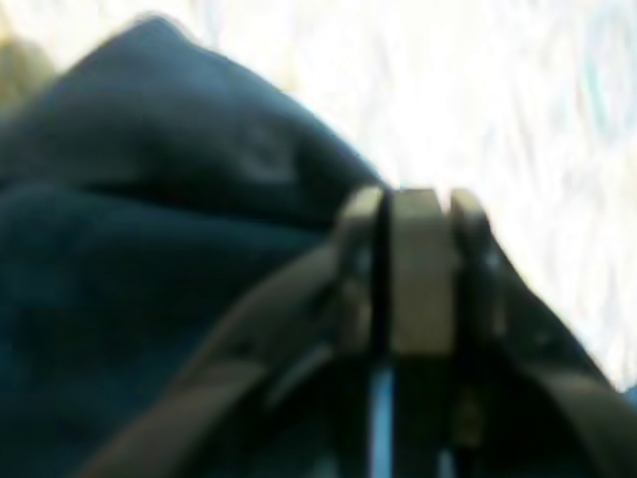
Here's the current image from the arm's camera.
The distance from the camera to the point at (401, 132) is 12.2 in.
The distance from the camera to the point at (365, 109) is 11.5 in.
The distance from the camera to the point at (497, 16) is 13.9 in.
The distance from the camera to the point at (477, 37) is 13.5 in.
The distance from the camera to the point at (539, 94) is 15.3 in.
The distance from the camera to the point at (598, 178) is 17.6 in.
